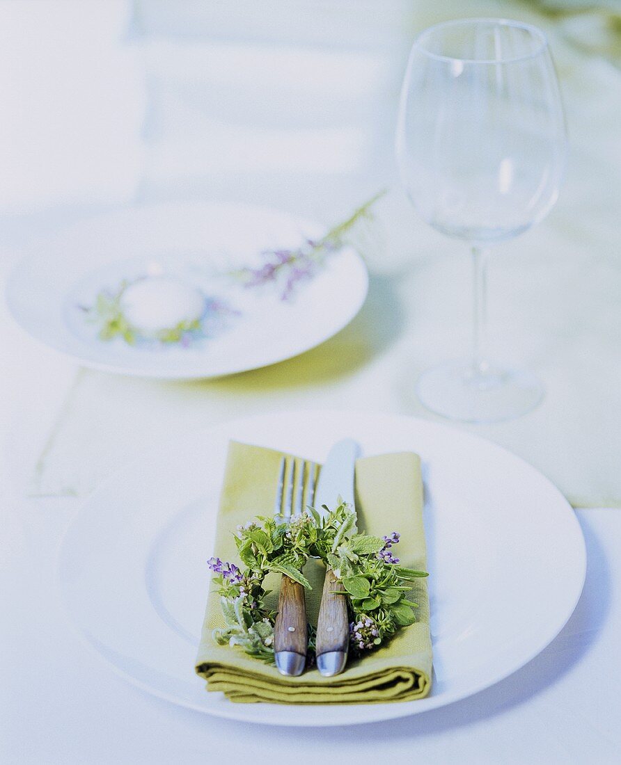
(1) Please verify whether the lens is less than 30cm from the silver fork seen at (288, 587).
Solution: no
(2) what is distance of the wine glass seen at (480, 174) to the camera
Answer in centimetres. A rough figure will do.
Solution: 91cm
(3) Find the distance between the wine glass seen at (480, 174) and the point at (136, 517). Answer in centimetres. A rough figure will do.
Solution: 33cm
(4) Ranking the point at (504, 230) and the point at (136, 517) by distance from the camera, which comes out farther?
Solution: the point at (504, 230)
